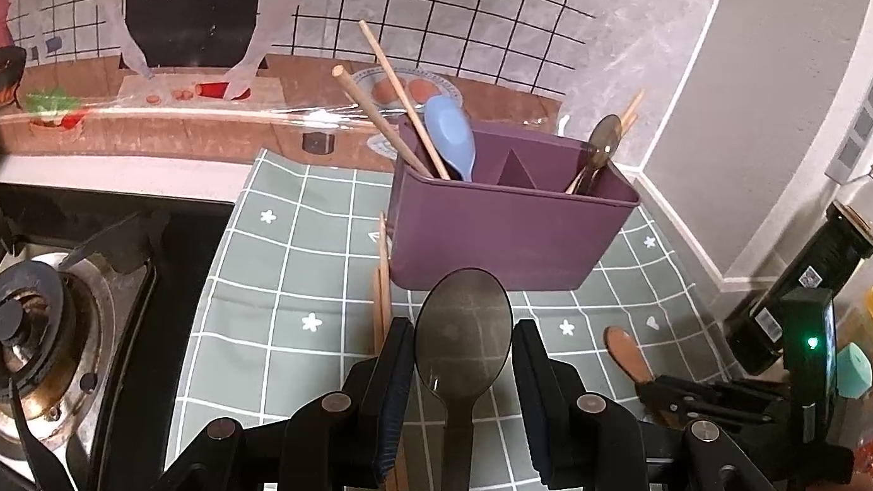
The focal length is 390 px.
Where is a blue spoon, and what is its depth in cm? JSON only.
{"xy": [447, 124], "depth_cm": 28.2}
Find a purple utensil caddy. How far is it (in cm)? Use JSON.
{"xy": [510, 223], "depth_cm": 26.8}
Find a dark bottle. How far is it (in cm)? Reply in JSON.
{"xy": [752, 334], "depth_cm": 30.9}
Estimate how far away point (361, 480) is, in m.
0.07
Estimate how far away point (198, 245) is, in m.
0.26
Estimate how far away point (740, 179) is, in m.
0.32
